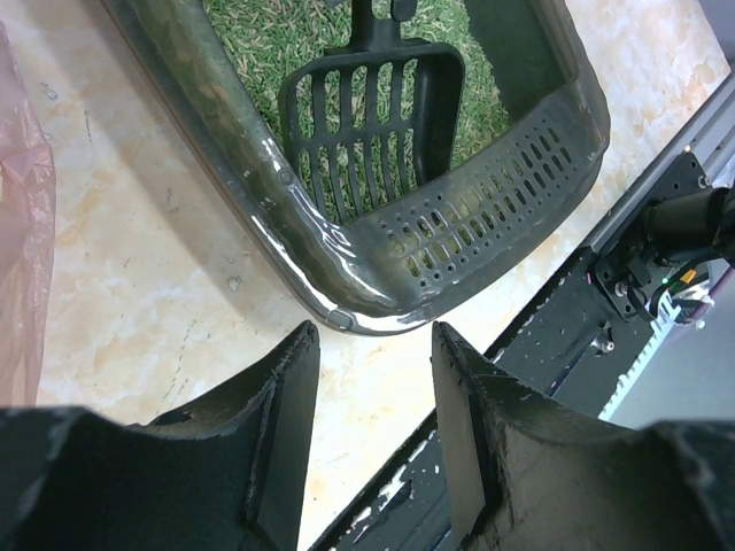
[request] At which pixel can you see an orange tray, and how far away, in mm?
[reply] no orange tray in this image
